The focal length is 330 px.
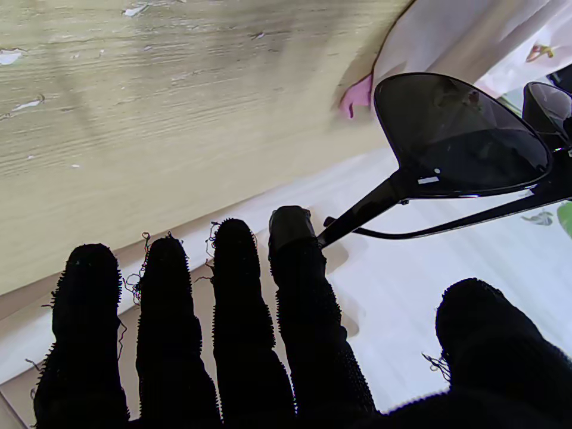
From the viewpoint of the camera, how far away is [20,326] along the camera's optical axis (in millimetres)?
384

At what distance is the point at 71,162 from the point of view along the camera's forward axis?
245 mm

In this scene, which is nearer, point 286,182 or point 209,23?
point 209,23

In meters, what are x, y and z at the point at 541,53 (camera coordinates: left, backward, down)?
(-0.367, -0.505, -0.232)

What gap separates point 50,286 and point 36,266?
0.064m

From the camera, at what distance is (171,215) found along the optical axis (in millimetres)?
449

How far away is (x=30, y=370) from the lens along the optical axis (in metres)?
0.379

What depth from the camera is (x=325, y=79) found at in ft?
1.126

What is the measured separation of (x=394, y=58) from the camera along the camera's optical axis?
338mm

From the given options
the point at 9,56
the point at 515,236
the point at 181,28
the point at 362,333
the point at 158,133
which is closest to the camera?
the point at 9,56

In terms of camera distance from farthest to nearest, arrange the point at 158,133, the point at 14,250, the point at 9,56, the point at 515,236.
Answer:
1. the point at 515,236
2. the point at 14,250
3. the point at 158,133
4. the point at 9,56

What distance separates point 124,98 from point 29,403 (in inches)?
15.91

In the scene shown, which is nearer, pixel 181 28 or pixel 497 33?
pixel 181 28

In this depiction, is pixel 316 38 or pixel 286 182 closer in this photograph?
pixel 316 38

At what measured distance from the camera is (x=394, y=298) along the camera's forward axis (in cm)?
55.8

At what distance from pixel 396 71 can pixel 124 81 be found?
0.861 ft

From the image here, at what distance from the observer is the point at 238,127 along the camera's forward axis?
33.4 centimetres

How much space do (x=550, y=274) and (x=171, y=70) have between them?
2.696 ft

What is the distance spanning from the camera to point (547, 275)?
2.333ft

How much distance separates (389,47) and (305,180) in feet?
0.973

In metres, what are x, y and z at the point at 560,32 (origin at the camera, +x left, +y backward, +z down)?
(-0.366, -0.470, -0.245)

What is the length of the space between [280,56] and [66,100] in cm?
16.7

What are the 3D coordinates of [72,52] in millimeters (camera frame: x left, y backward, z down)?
(119, -168, -90)
